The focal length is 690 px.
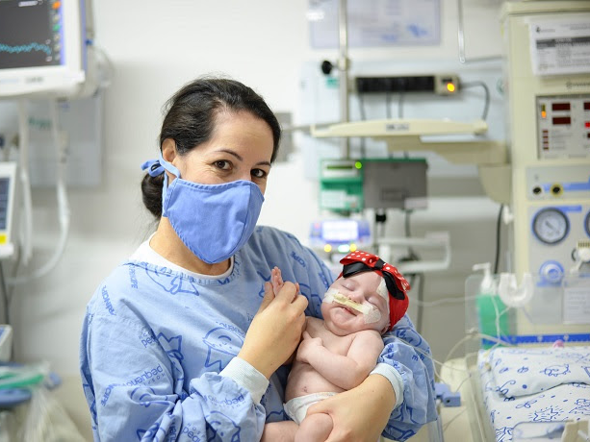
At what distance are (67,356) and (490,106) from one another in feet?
7.24

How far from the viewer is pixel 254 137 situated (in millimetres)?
1333

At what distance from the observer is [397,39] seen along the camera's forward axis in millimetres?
3013

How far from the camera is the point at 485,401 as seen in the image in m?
1.78

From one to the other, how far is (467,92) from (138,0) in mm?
1527

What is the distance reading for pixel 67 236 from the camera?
3.06 meters

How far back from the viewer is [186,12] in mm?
3098

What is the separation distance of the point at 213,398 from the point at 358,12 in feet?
7.39

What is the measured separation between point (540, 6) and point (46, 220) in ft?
7.43

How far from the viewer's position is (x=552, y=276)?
2.17 metres

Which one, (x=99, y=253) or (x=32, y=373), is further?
(x=99, y=253)

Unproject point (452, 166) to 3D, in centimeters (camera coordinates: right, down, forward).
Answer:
(69, -24, 299)

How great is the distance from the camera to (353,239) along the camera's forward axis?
8.60 ft

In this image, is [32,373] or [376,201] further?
[376,201]

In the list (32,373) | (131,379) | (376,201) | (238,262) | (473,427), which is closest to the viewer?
(131,379)

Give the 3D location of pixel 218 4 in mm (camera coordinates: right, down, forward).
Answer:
(-342, -977, 3086)

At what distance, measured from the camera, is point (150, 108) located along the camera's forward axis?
10.2ft

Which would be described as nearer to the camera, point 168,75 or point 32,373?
point 32,373

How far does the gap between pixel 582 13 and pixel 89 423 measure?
240cm

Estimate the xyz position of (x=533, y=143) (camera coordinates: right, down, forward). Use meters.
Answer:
(0.83, -0.27, 2.39)

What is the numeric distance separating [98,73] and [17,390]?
54.8 inches

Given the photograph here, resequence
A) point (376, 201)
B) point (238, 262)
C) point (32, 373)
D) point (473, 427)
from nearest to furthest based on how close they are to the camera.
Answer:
point (238, 262)
point (473, 427)
point (32, 373)
point (376, 201)

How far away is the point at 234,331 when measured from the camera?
1.33 m
